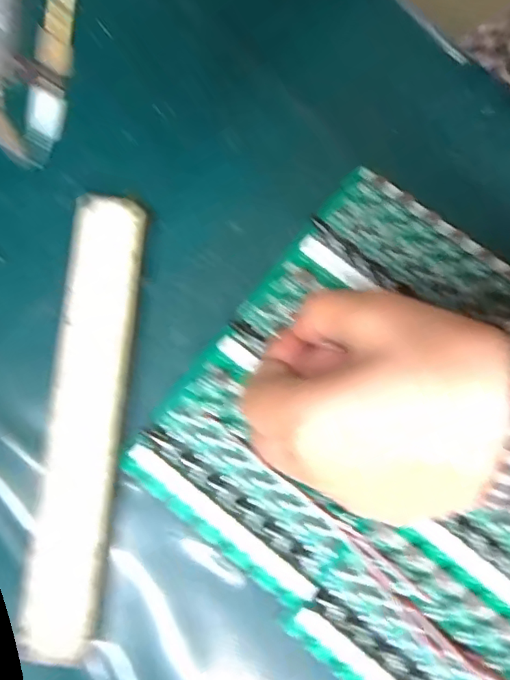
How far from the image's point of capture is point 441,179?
10.32 inches

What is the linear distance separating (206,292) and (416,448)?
132mm

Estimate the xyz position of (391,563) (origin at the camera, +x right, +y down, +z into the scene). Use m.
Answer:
(0.062, 0.101, 0.235)

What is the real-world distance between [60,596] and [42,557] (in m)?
0.018

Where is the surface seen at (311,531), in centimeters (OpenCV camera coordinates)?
(2.5, 8.7, 23.5)

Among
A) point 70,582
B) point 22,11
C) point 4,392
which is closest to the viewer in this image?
point 22,11

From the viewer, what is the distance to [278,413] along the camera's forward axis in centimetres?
18.0

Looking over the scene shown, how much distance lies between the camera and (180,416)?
24.2 cm

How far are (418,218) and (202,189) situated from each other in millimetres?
111

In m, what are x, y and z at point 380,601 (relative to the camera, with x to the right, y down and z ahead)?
(0.055, 0.116, 0.230)

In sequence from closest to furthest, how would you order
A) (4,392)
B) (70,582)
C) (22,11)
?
(22,11) < (70,582) < (4,392)

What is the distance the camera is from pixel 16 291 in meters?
0.254

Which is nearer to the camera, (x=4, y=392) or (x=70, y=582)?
(x=70, y=582)

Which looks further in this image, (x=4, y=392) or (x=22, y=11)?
(x=4, y=392)

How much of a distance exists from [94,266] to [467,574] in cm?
21.9

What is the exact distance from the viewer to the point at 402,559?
9.24 inches

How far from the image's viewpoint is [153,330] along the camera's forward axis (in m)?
0.253

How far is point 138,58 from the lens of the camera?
0.880ft

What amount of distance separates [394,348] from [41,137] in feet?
0.474

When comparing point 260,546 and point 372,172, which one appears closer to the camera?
point 260,546

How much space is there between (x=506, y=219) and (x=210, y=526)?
0.208m

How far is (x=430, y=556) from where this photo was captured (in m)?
0.234

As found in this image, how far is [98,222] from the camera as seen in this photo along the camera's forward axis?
24.1 cm
